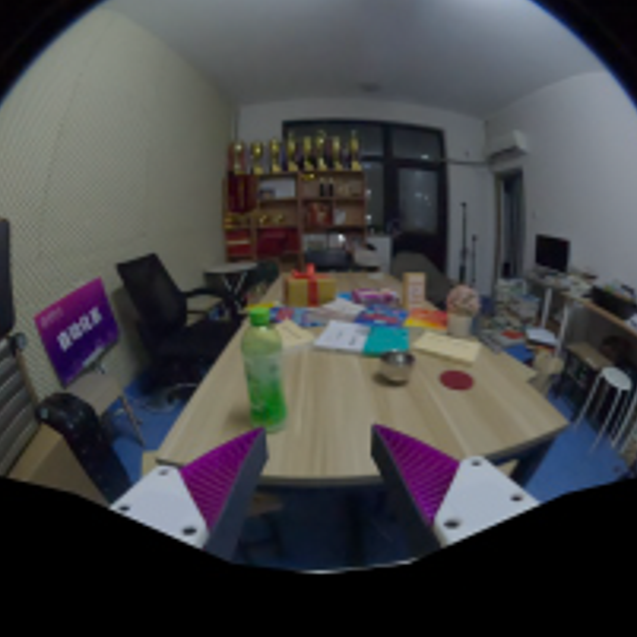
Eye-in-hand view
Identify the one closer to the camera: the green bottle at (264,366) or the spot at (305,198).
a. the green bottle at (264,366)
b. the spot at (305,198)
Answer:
a
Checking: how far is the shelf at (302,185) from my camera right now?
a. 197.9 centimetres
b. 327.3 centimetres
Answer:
b
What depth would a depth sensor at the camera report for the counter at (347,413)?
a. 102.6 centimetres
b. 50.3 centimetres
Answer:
b
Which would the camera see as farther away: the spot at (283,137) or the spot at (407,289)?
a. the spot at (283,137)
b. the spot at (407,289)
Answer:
a
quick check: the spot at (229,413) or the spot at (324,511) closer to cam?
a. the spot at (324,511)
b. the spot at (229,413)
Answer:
b
